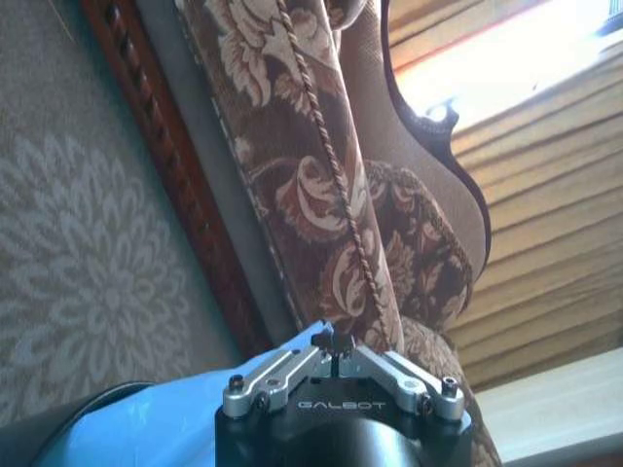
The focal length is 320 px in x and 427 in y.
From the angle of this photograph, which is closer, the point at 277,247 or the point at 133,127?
the point at 277,247

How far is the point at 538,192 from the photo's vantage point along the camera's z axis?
2.276 m

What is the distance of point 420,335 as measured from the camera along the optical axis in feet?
4.274

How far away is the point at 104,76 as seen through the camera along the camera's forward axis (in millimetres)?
644

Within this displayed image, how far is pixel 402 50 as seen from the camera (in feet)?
6.185

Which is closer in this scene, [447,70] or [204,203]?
[204,203]

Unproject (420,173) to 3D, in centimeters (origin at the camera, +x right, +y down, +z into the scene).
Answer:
(51.1, -23.7, 155.4)

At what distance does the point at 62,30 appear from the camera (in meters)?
0.572

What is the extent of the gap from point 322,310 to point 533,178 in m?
2.251

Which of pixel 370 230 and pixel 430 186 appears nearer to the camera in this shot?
pixel 370 230

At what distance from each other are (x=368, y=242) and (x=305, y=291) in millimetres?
148

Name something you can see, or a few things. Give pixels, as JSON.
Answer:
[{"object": "bag", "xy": [185, 428]}]

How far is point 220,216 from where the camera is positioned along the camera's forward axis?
2.209 feet

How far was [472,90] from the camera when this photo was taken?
6.502 ft

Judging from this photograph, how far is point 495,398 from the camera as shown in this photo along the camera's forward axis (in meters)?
2.567

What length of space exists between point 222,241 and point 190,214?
0.256 ft

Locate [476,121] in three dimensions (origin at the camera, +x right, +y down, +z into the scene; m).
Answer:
(1.048, -0.573, 2.057)

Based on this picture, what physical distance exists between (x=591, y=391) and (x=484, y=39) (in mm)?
2033
